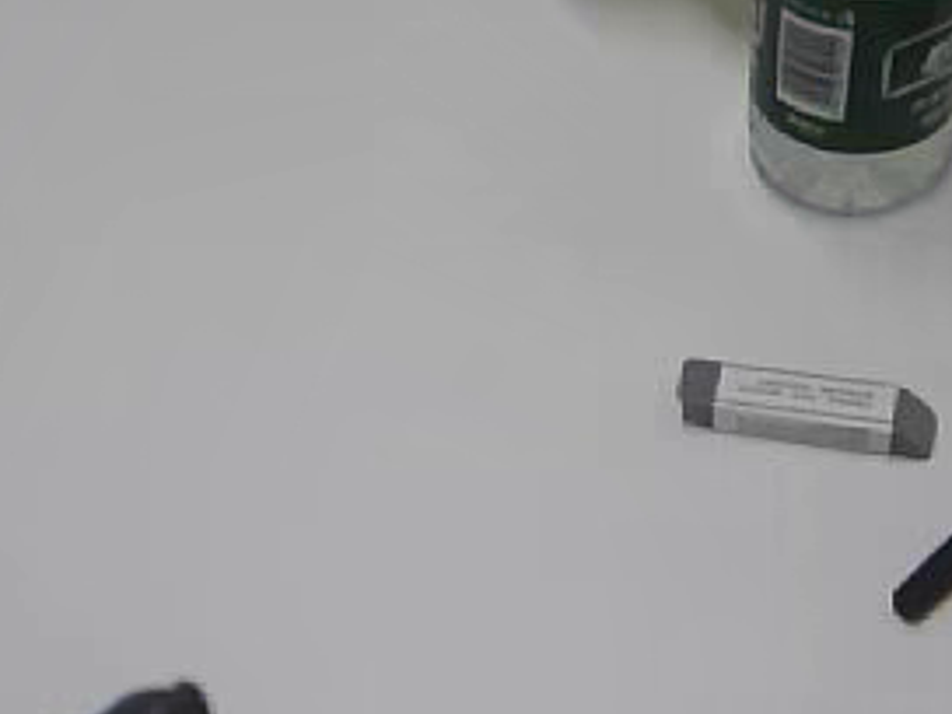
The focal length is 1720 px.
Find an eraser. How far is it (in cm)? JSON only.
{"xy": [820, 411], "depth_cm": 43.3}
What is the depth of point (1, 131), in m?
0.531
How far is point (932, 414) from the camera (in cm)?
44.1
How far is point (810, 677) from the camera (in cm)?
39.4
